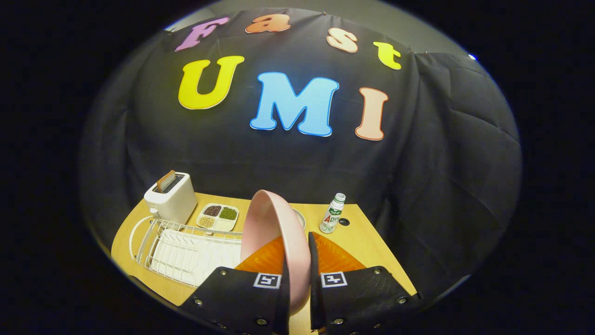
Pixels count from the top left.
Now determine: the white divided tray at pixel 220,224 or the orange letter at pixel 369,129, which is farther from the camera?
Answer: The orange letter, I'd say.
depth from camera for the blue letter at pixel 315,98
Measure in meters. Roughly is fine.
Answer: Approximately 0.56m.
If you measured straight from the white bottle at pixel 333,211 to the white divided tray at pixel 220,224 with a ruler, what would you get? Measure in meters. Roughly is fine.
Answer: About 0.41m, straight-line.
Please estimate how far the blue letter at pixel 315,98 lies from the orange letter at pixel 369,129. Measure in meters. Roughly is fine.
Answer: Roughly 0.30m in a straight line.
